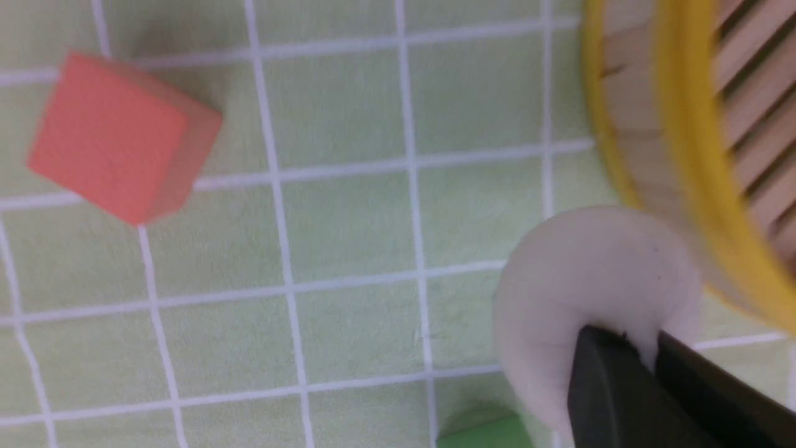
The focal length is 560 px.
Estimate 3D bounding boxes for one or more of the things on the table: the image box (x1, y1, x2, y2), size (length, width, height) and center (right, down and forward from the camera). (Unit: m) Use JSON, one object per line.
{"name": "red cube", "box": [28, 52, 222, 225], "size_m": [0.038, 0.038, 0.036], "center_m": [-0.080, -0.027, 0.175]}

